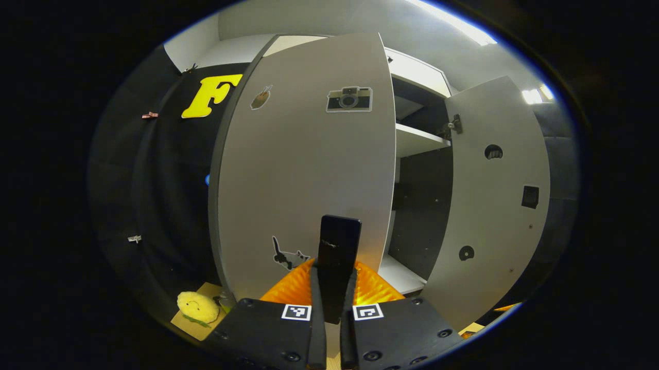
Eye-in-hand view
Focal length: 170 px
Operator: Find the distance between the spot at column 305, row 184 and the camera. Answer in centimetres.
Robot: about 17.5 centimetres
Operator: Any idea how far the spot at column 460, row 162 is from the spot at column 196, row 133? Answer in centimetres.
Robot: about 94.0 centimetres
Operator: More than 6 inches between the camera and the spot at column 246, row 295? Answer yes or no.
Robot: yes
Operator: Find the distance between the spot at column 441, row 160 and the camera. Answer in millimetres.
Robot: about 365 millimetres
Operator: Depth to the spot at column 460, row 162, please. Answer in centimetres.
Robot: about 29.5 centimetres
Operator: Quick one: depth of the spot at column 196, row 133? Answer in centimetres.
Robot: about 51.5 centimetres
